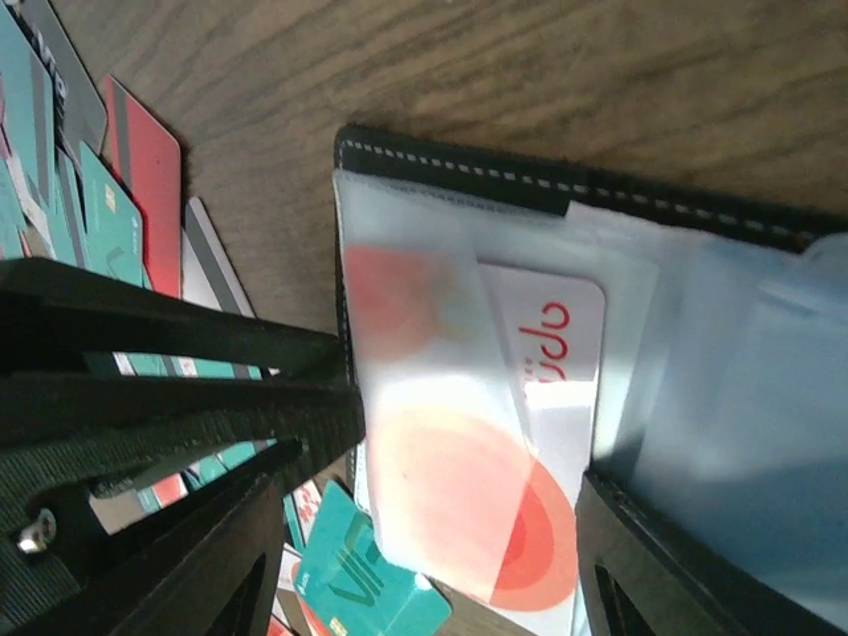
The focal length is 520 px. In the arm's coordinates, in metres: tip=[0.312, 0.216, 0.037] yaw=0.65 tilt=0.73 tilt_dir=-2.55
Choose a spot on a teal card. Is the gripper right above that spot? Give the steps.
Teal card: at (354, 590)
Where the gripper would land: (487, 458)
Gap right in the image: about -0.056 m
Gap up in the image: about -0.090 m
Image right, in the arm's axes = (cos(yaw), sin(yaw)) = (cos(0.65), sin(0.65)) = (0.796, 0.605)
Image up, in the arm's axes = (-sin(yaw), cos(yaw)) = (-0.605, 0.796)
Move = gap right * image right + gap up * image up = -0.056 * (0.796, 0.605) + (-0.090) * (-0.605, 0.796) = (0.010, -0.106) m
Target = tip + move = (0.312, 0.216) + (0.010, -0.106) = (0.322, 0.110) m
Distance to move = sqrt(0.010^2 + (-0.106)^2) = 0.106 m
Lined up (within 0.02 m)? 0.106 >= 0.02, so no
